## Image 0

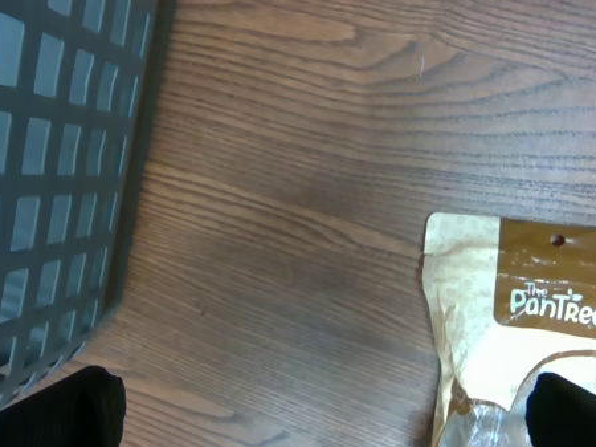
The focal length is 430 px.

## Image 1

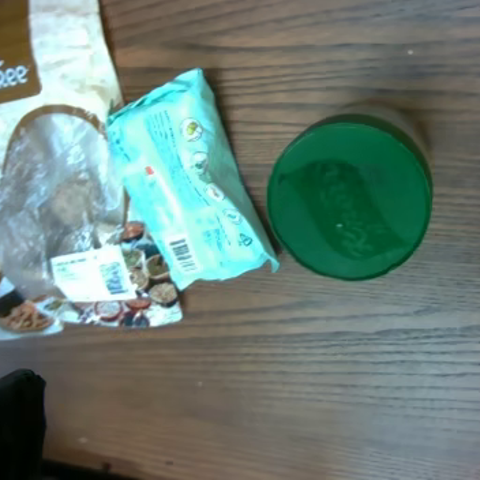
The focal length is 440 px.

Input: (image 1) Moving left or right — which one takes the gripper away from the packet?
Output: Right.
